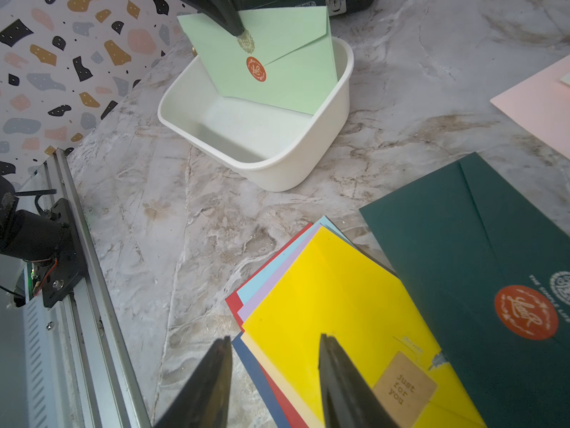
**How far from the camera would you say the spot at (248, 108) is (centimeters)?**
Roughly 34.7 centimeters.

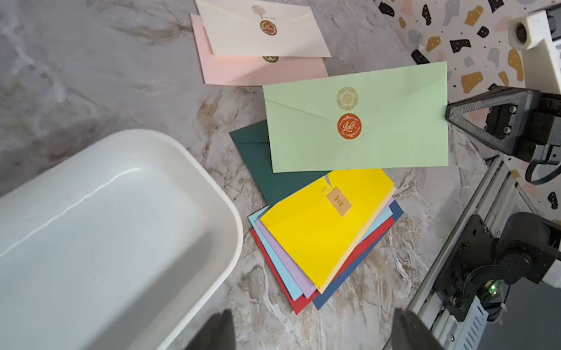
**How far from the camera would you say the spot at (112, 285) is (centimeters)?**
Roughly 32.1 centimeters.

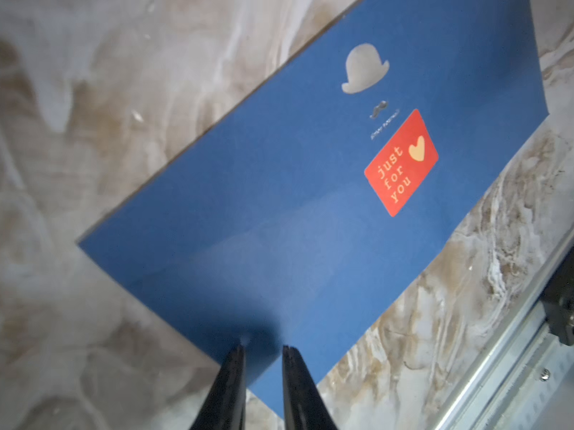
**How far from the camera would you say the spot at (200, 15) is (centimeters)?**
Roughly 7.2 centimeters.

